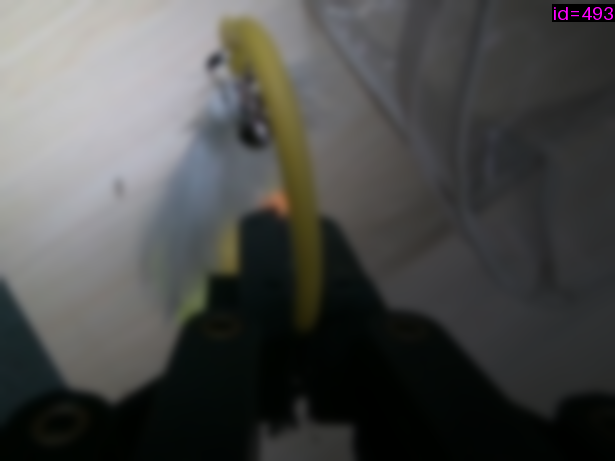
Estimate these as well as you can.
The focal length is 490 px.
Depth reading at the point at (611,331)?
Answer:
The camera is 39.2 cm from the point at (611,331).
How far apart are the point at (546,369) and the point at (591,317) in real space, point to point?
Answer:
They're about 5.1 cm apart.
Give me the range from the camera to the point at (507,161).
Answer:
That's 37.9 cm.
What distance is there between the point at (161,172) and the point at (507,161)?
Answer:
Roughly 25.6 cm.
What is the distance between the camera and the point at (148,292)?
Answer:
35.4 cm or so.
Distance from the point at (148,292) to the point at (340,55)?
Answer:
It's about 23.3 cm.
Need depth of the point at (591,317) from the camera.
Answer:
That's 39.1 cm.
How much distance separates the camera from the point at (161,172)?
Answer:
Depth: 36.4 cm.
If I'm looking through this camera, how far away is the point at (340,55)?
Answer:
38.4 cm, roughly.
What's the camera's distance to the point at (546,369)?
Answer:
Its depth is about 38.4 cm.
